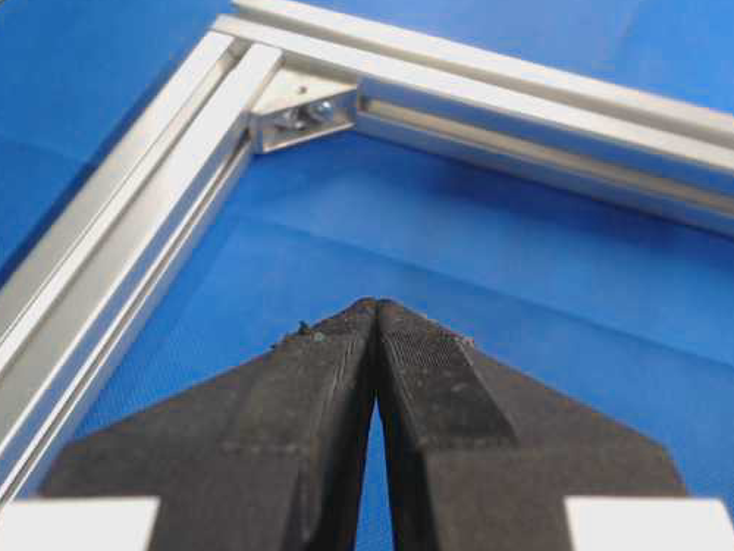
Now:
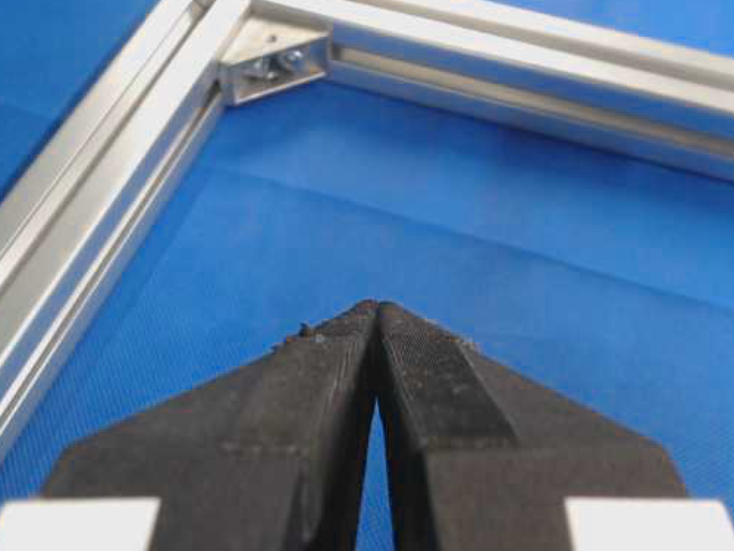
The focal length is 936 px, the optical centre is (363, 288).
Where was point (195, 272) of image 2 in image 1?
[221, 318]
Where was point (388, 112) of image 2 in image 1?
[412, 164]
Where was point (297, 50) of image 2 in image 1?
[326, 101]
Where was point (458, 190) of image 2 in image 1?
[480, 243]
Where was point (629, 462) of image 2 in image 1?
on the gripper
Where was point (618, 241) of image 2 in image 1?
[636, 298]
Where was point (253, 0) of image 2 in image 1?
[285, 52]
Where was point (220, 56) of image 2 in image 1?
[251, 106]
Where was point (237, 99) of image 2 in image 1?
[265, 147]
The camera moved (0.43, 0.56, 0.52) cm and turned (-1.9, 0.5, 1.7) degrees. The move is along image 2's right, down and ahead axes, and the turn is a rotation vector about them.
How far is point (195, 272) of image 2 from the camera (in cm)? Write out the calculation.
In image 1: (221, 318)
Lens distortion: small
Without the rotation = (221, 318) rotated by (1.9, -0.5, -1.7) degrees = (213, 291)
Disparity in y = 291 - 272 = 19 px
Pixels from centre = 291 - 288 = 3 px
Depth = (focal length * move down - pixels from centre * move ahead) / disparity = (936 * 0.56 - 3 * 0.52) / 19 = (524.16 - 1.56) / 19 = 522.6 / 19 = 27.5 cm
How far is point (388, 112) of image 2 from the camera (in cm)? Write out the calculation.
In image 1: (412, 164)
Lens distortion: small
Without the rotation = (412, 164) rotated by (1.9, -0.5, -1.7) degrees = (400, 131)
Disparity in y = 131 - 112 = 19 px
Pixels from centre = 131 - 288 = -157 px
Depth = (focal length * move down - pixels from centre * move ahead) / disparity = (936 * 0.56 - (-157) * 0.52) / 19 = (524.16 - (-81.64)) / 19 = 605.8 / 19 = 31.9 cm
